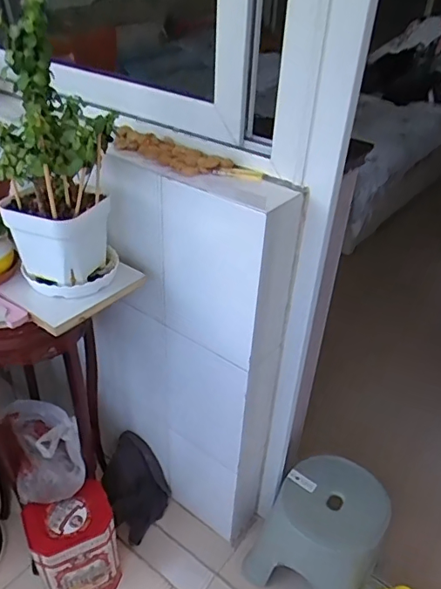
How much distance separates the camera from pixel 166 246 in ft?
2.87

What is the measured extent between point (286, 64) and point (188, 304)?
42.4 cm

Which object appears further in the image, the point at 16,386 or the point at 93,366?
the point at 16,386

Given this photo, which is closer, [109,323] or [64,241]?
[64,241]

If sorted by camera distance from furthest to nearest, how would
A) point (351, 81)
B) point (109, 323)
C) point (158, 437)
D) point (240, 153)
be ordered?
point (158, 437) > point (109, 323) > point (240, 153) > point (351, 81)

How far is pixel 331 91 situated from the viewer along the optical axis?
64.9cm

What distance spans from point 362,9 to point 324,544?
0.95 m

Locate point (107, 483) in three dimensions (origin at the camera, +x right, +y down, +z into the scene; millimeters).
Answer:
(-284, 475, 1215)

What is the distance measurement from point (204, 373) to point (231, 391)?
0.07 metres

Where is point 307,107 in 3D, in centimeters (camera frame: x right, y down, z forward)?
(11.6, -25.0, 68.7)

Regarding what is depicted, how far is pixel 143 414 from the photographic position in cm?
120.5

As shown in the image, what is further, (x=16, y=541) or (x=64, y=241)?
(x=16, y=541)

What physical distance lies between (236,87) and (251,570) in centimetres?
98.1

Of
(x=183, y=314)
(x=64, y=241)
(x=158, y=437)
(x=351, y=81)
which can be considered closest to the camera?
(x=351, y=81)

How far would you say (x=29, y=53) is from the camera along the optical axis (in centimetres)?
68.0

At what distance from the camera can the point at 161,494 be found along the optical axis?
1.25m

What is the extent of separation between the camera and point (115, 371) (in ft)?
3.83

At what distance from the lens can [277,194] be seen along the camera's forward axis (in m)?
0.81

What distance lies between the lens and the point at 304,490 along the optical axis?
1.12m

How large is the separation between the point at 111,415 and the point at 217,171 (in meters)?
0.75

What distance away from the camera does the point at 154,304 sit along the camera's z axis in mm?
960

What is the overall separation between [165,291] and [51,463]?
447mm

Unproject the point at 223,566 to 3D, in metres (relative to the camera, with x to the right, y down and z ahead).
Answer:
(0.007, 0.664, 1.175)
